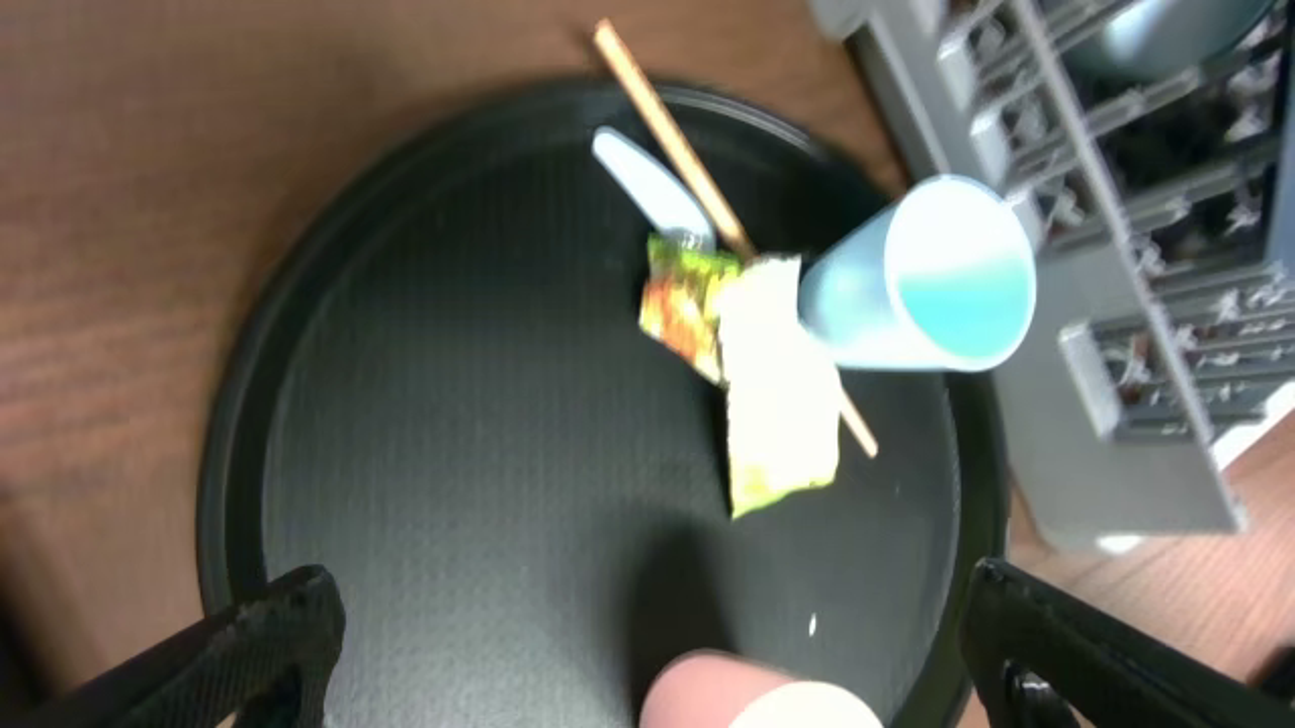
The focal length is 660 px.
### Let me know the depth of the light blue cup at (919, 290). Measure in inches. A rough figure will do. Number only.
13

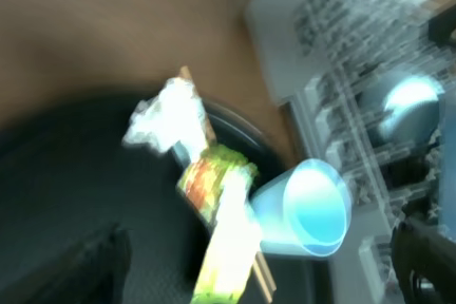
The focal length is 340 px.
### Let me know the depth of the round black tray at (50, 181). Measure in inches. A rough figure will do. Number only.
10

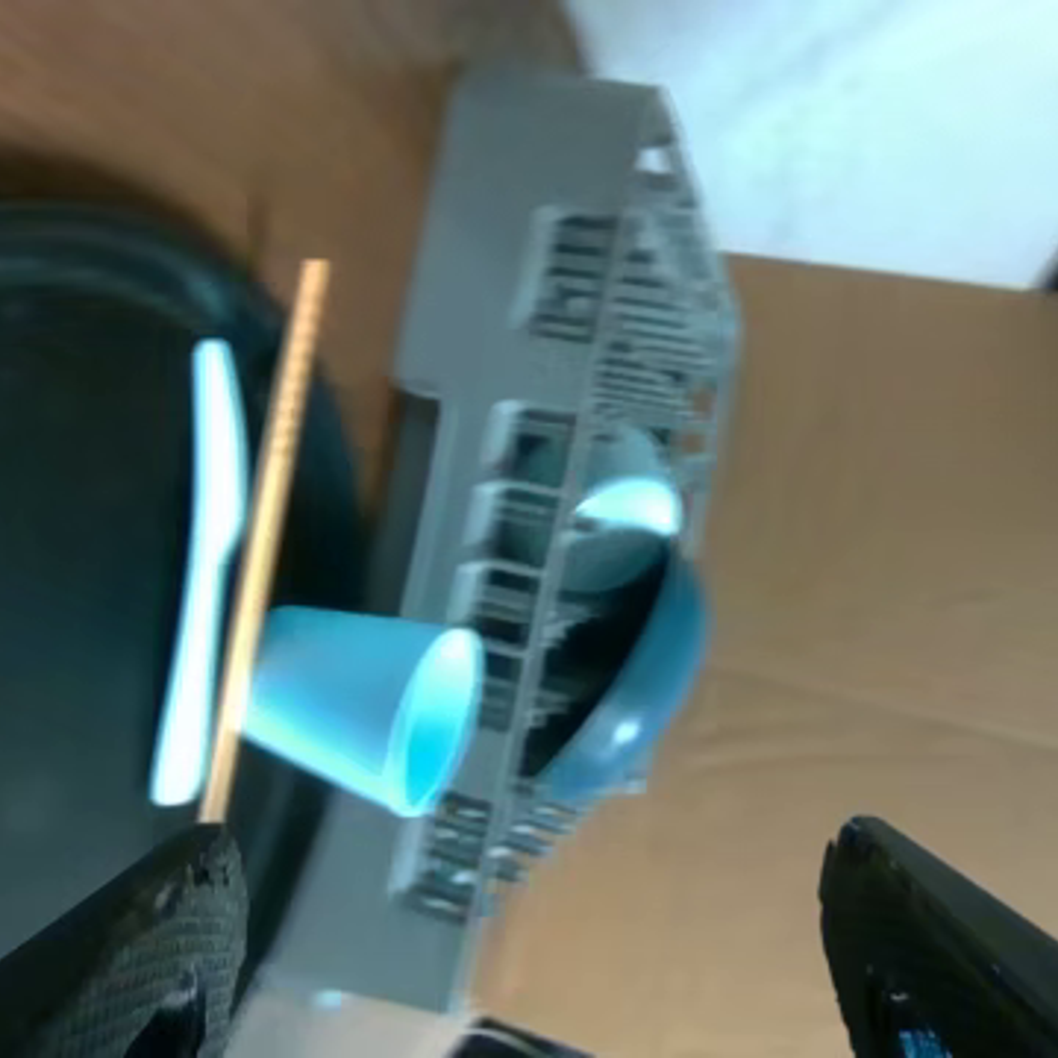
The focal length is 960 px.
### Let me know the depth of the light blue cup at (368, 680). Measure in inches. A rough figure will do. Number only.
14

